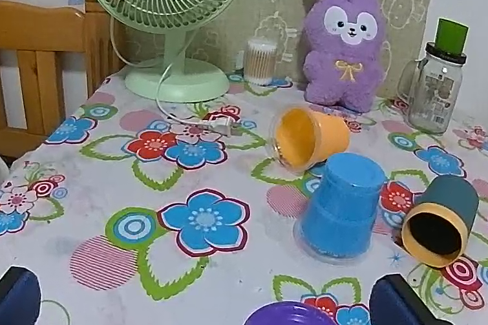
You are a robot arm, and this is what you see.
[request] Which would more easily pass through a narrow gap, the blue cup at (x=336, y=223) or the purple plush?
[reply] the blue cup
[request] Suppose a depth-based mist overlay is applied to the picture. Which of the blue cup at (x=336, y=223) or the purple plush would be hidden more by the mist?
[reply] the purple plush
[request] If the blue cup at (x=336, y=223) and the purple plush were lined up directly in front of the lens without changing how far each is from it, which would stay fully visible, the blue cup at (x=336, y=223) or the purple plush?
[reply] the blue cup
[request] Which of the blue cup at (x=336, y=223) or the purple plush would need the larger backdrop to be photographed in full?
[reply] the purple plush
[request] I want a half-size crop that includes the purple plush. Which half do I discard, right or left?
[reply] left
